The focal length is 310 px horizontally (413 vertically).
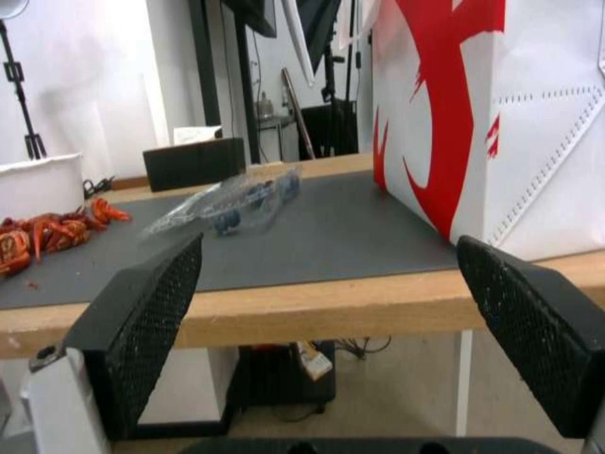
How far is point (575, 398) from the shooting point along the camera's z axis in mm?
69

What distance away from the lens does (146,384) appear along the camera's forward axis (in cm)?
8.1

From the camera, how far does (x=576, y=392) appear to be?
0.069 metres

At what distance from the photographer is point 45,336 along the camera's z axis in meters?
0.259

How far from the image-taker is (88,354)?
2.65 inches

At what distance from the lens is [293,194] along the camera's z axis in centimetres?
51.3
